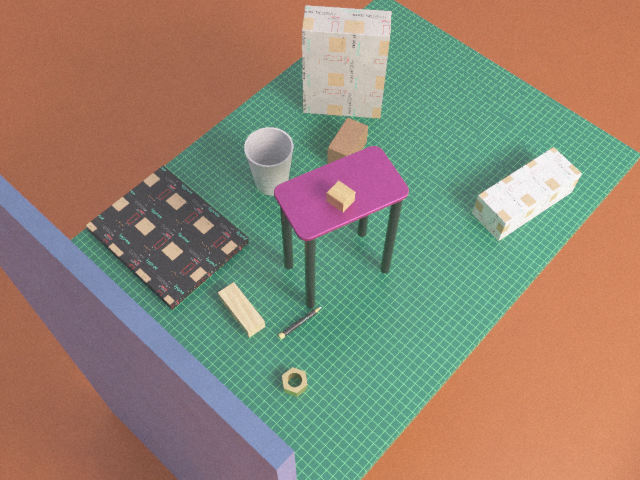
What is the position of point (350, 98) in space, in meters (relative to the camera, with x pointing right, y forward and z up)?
(0.060, 1.471, 0.279)

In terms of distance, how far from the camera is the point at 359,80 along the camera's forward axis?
1424 millimetres

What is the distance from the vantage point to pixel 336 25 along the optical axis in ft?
4.373

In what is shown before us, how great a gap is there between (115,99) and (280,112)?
1192 mm

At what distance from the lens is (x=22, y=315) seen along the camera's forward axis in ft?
6.954

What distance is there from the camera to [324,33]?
1.328 m

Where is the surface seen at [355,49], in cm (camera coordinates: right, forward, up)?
(6.5, 135.5, 34.6)

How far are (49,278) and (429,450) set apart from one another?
4.427 ft

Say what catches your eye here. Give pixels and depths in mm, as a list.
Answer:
- cup [269, 153]: 1411 mm
- nut [290, 375]: 1225 mm

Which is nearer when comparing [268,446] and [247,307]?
[268,446]

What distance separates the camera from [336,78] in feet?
4.675

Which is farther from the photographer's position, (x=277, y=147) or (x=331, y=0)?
(x=331, y=0)

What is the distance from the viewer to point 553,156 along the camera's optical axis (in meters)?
1.393

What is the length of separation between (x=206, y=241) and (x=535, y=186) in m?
0.606

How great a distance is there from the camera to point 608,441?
1.953 meters

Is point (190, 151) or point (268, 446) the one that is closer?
point (268, 446)

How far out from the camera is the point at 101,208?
230.3 centimetres

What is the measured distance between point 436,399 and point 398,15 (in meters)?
1.001
